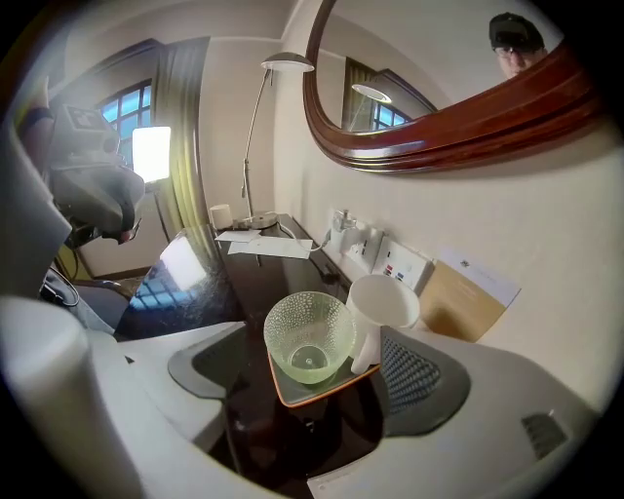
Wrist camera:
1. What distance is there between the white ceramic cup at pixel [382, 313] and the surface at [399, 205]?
about 15.9 centimetres
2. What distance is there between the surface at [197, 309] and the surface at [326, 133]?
about 48.8 centimetres
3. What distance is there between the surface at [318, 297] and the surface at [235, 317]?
about 18.6 centimetres
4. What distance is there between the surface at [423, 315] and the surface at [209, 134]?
about 149.1 centimetres
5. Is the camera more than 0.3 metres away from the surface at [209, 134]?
yes
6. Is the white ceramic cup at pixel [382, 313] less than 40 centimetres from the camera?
yes
